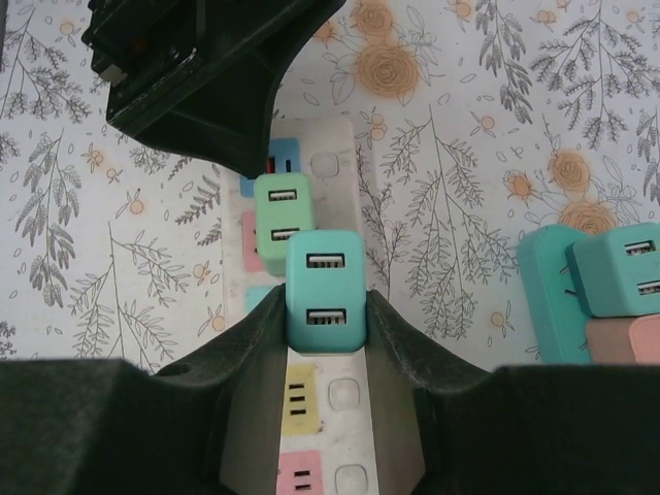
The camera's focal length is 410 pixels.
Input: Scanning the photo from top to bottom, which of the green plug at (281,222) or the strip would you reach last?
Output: the strip
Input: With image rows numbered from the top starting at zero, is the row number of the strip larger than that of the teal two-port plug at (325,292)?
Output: yes
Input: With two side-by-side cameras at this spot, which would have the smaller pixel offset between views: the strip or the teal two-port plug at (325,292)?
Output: the strip
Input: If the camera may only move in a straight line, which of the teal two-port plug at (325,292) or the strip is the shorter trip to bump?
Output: the teal two-port plug
